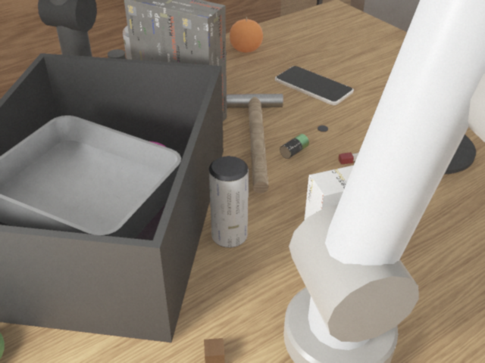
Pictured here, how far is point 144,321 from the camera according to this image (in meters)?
0.69

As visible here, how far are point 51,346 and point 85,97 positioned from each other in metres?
0.44

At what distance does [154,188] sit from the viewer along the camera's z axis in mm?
728

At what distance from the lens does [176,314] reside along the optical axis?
2.380 ft

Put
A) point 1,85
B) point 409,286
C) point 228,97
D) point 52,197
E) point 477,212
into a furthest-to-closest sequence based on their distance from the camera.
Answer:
point 1,85
point 228,97
point 477,212
point 52,197
point 409,286

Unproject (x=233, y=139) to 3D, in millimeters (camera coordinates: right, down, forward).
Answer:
(-17, -77, 1042)

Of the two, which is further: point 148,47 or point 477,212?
point 148,47

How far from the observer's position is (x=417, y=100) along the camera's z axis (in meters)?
0.47

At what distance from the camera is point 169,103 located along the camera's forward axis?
3.120ft

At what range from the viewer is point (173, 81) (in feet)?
3.03

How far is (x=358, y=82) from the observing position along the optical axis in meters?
1.20

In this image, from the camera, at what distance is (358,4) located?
1611mm

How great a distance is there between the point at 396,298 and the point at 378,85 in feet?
2.28

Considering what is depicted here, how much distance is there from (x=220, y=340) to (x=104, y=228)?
201 millimetres

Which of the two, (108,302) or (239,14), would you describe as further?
(239,14)

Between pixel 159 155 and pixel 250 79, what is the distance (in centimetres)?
45.9

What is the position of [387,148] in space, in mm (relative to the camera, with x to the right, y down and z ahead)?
(129, -29, 507)
